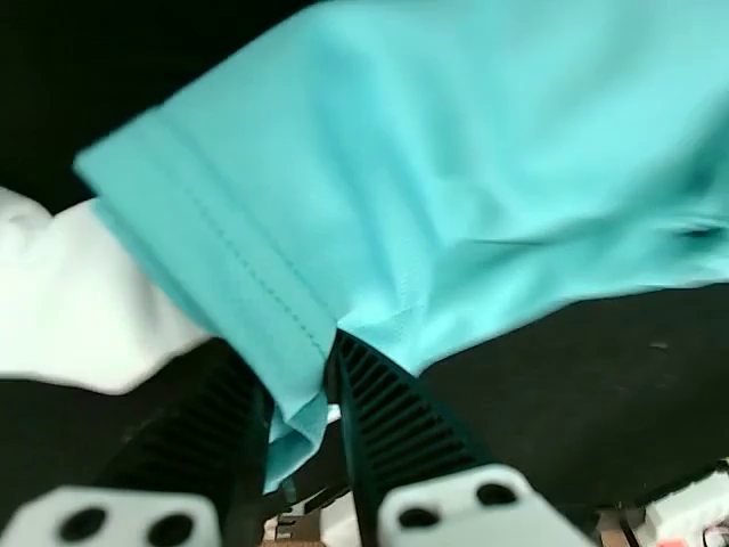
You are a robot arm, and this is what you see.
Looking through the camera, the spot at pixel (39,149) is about 17.0 cm away.
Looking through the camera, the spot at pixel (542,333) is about 23.2 cm away.
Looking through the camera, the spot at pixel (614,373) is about 24.7 cm away.
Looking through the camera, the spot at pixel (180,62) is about 15.9 cm away.
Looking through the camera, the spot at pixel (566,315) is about 22.8 cm away.
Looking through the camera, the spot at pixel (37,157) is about 17.2 cm away.
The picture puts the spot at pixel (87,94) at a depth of 16.3 cm.
